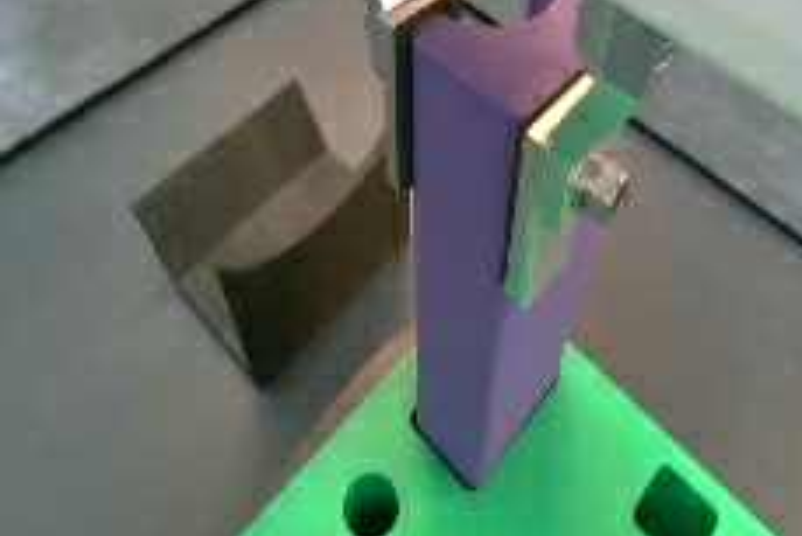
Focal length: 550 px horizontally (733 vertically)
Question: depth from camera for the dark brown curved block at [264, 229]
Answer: 33.9 centimeters.

